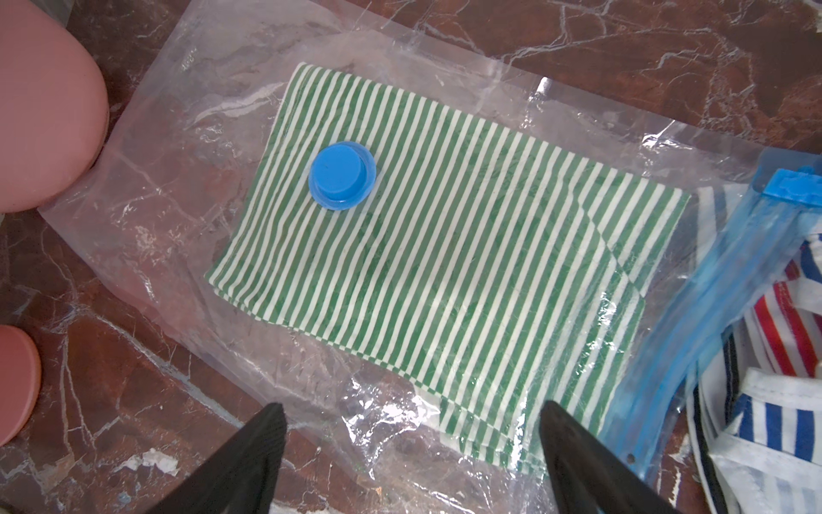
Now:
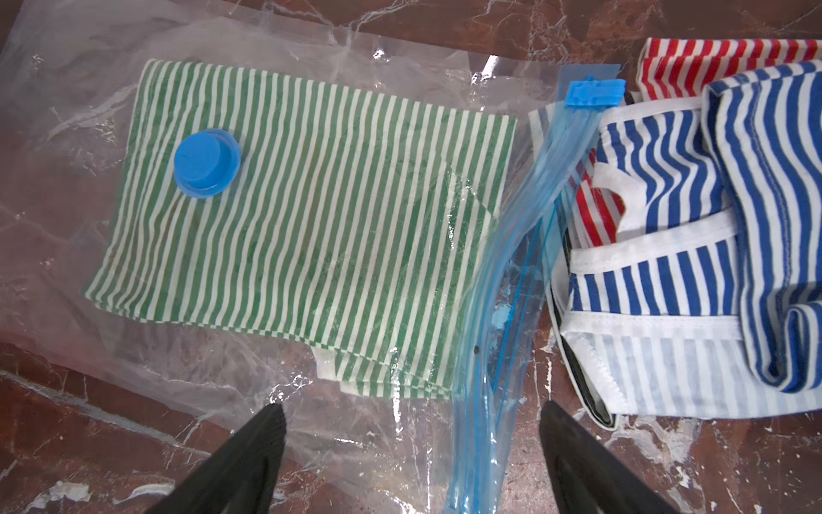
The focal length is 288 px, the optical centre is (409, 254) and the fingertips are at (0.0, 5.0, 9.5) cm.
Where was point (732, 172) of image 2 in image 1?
out of view
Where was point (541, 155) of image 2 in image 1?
[709, 241]
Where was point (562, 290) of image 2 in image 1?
[716, 402]
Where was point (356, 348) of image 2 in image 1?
[465, 402]
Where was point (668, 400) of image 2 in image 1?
out of view
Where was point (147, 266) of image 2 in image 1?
[269, 265]
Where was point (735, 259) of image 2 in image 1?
out of view
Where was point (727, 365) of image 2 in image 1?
out of view
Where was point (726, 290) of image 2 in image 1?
out of view
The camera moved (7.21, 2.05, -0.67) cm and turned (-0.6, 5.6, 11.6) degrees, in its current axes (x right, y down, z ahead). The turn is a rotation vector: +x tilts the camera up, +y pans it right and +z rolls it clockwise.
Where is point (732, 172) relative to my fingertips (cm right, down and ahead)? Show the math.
Match in image 1: out of view, so can't triangulate
Depth by eye ≈ 14.6 cm
Right of the camera ≈ 16.5 cm
Down from the camera ≈ -3.9 cm
Offset = (right, down, depth) − fingertips = (16.5, -3.9, 14.6) − (0.0, 5.0, 9.5) = (16.5, -8.9, 5.1) cm
Between the fingers? no
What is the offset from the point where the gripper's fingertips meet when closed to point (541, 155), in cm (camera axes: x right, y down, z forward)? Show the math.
Match in image 1: (709, 241)
Lens distortion: small
Corrected for the turn = (709, 241) rotated by (0.6, -5.6, -11.6) degrees = (648, 187)
Parallax in x = 648 − 541 = 107 px
Pixels from centre = 648 − 409 = 239 px
Depth = (focal length × move right − pixels from centre × move ahead) ÷ parallax = (288 × 7.21 − 239 × (-0.67)) ÷ 107 = (2076.48 − (-160.13)) ÷ 107 = 2236.61 ÷ 107 = 20.9 cm
Right of the camera ≈ 9.6 cm
Down from the camera ≈ -6.7 cm
Offset = (right, down, depth) − fingertips = (9.6, -6.7, 20.9) − (0.0, 5.0, 9.5) = (9.6, -11.7, 11.4) cm
Between the fingers? no
